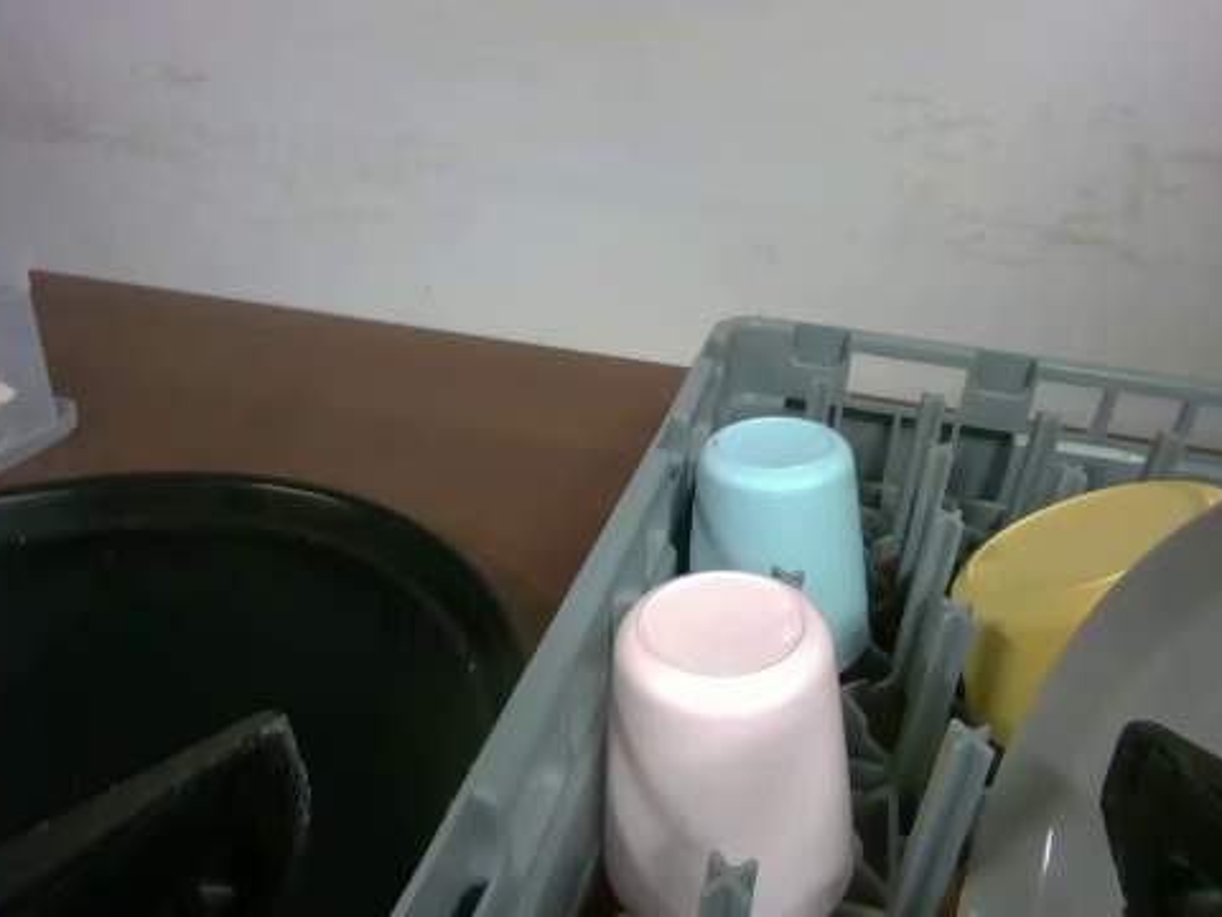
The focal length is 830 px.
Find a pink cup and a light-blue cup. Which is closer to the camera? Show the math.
Pink cup: at (726, 691), depth ≈ 19.6 cm
Light-blue cup: at (777, 485), depth ≈ 28.6 cm
Compare the depths: 19.6 < 28.6
Closer: pink cup
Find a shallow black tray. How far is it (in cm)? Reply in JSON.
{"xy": [143, 607], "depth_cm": 35.4}
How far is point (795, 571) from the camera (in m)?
0.29
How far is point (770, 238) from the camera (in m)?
0.58
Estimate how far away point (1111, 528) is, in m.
0.28
